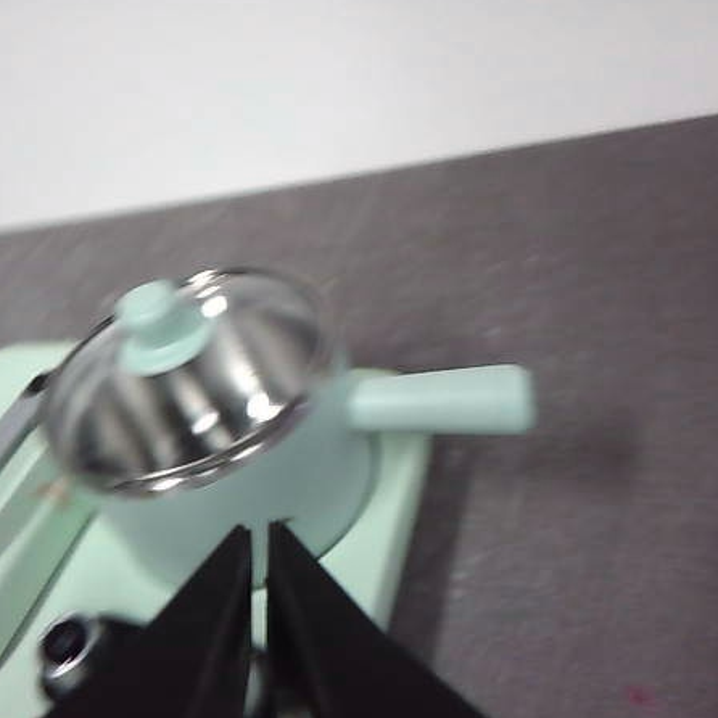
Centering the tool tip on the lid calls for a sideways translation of 2.6 centimeters to the left.
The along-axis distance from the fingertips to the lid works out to 22.1 centimeters.
